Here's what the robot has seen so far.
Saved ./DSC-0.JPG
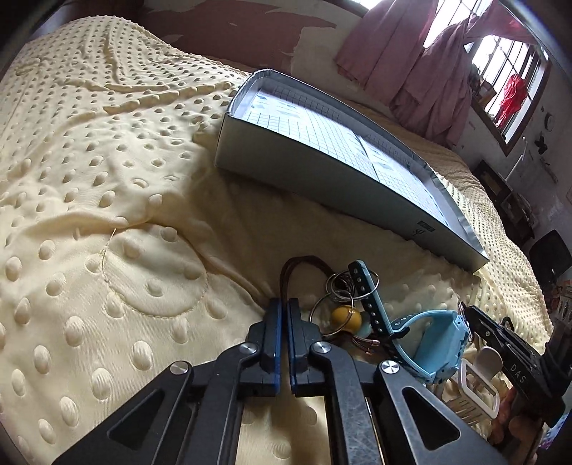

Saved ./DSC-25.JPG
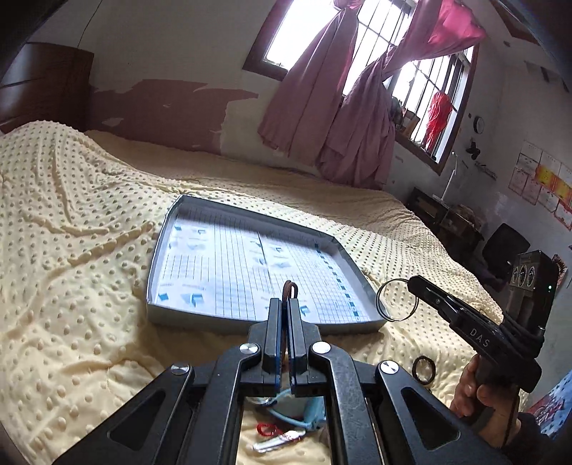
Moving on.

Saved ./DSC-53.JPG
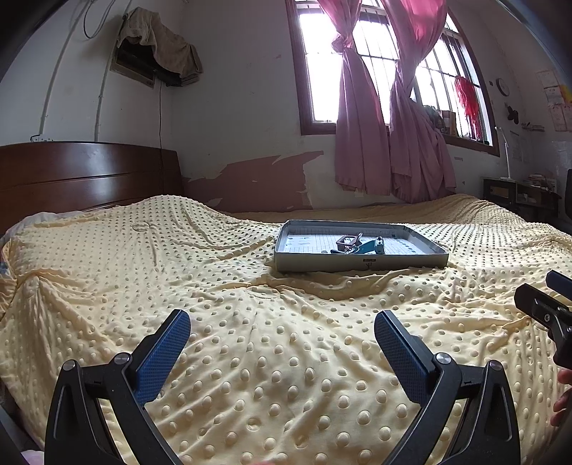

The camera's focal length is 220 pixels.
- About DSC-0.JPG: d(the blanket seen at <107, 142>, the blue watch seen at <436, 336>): 27.5 cm
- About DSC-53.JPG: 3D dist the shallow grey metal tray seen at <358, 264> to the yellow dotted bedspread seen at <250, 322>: 21.6 cm
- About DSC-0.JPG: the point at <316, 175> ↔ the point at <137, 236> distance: 10.2 cm
